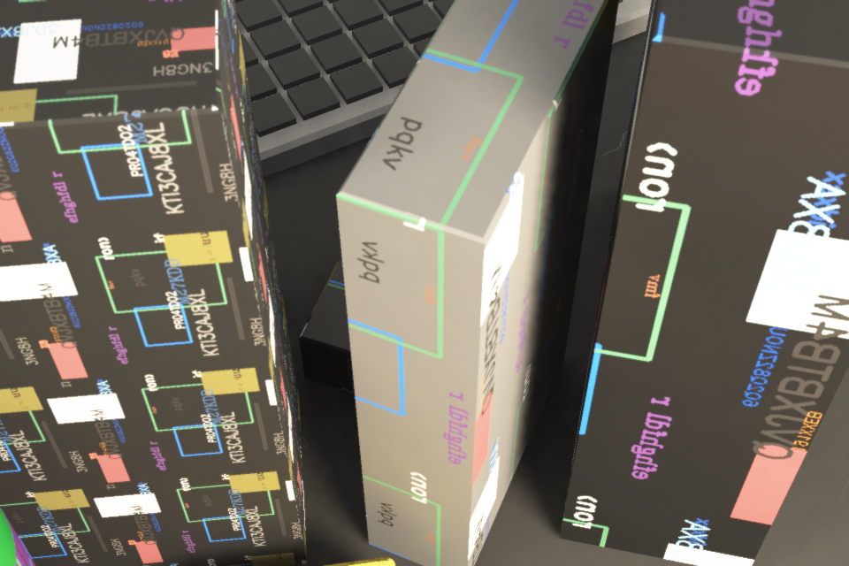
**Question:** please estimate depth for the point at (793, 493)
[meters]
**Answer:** 0.425m

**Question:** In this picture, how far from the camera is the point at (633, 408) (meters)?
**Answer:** 0.343m

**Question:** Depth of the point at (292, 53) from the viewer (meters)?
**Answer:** 0.525m

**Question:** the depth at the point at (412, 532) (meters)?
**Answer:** 0.394m

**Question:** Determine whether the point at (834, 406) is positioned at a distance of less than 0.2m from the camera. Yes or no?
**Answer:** No

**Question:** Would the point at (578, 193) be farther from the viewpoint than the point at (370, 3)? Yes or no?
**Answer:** No

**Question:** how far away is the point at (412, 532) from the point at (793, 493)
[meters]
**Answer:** 0.130m

